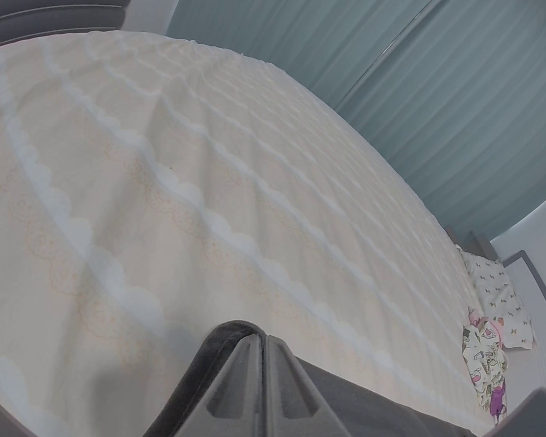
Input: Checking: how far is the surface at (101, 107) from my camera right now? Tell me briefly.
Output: Somewhere near 5.7 inches.
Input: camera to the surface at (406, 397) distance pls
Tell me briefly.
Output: About 5.4 inches from the camera.
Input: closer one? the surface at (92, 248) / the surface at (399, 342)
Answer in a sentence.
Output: The nearer one is the surface at (92, 248).
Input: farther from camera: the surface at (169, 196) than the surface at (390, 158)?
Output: no
